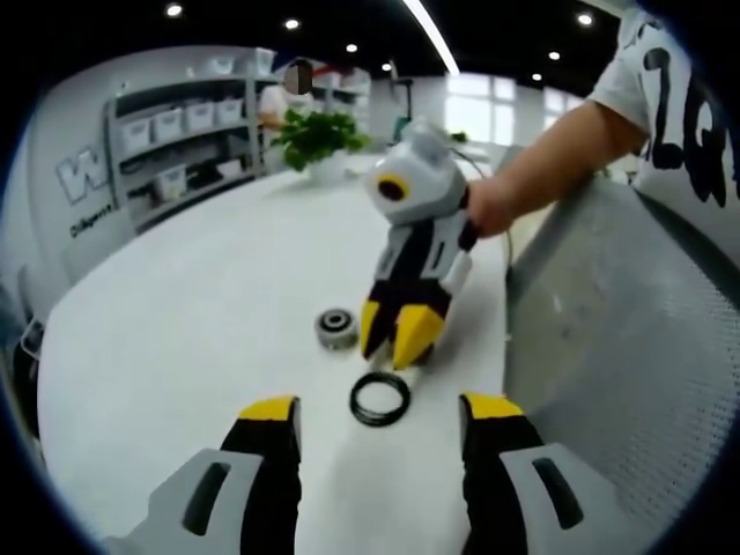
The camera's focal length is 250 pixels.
<question>State how much farther from the camera the point at (342, 259) is than the point at (429, 405). (in inches) No need to be exact.</question>
<answer>The point at (342, 259) sits 8 in further back.</answer>
<question>Which object has the greater depth, the point at (399, 260) or the point at (503, 127)?</question>
<answer>The point at (503, 127) is more distant.</answer>
<question>Tell me if the point at (390, 261) is nearer to the camera than 5 in.</question>
<answer>No</answer>
<question>The point at (332, 269) or the point at (511, 95), which one's closer?</question>
<answer>The nearer one is the point at (332, 269).</answer>
<question>Please determine how far apart the point at (511, 95) and the point at (429, 405) are. (in inches) No need to be exact.</question>
<answer>I'd say 205 in.</answer>
